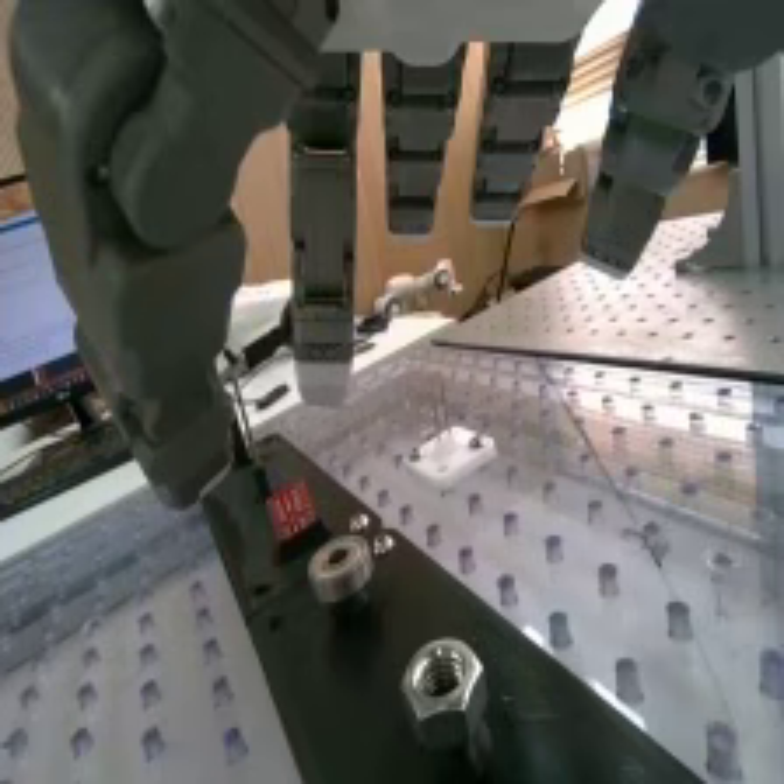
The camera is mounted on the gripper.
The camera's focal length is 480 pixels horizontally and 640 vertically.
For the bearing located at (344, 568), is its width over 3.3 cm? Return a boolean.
false

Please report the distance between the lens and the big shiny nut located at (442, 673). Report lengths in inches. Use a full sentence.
In camera coordinates, the big shiny nut located at (442, 673) has a depth of 4.7 in.

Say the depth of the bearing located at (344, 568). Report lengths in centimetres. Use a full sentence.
The z-distance from the camera to the bearing located at (344, 568) is 16.6 cm.

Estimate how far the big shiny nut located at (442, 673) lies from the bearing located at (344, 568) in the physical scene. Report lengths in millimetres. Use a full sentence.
distance from the bearing located at (344, 568) to the big shiny nut located at (442, 673) is roughly 56 mm

